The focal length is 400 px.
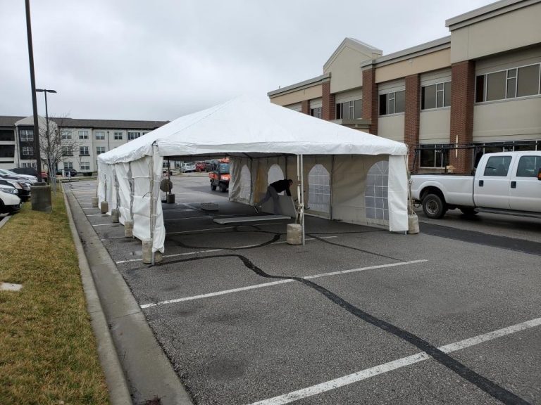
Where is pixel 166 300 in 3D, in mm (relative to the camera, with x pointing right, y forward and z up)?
(-1489, 5785, -1408)

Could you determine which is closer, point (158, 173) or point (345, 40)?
point (158, 173)

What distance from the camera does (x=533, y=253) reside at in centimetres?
834

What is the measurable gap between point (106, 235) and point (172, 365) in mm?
8128

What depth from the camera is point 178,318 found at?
5.09 metres

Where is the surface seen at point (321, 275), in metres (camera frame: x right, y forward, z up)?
(0.86, 6.84, -1.23)

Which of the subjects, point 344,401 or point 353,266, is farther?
point 353,266

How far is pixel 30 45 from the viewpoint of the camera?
1377 centimetres

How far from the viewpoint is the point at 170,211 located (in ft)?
55.7

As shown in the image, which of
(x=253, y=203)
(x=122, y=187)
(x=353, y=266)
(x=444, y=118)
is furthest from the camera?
(x=444, y=118)

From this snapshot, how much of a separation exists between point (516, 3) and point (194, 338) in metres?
20.6

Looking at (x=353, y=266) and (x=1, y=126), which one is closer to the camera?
(x=353, y=266)

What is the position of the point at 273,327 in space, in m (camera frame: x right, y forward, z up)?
(0.04, 4.74, -1.47)

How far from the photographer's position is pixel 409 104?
2392cm

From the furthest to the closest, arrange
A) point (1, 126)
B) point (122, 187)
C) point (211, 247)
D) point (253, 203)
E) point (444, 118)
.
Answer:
point (1, 126), point (444, 118), point (253, 203), point (122, 187), point (211, 247)

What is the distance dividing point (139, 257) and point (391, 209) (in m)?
6.41

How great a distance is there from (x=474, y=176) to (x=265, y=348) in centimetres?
1000

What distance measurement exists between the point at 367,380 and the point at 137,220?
751 centimetres

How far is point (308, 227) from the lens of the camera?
39.7 feet

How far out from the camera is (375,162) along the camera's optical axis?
1159 cm

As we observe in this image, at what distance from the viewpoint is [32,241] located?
337 inches

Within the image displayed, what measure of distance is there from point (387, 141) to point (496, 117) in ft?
41.0

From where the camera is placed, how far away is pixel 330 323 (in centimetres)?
479
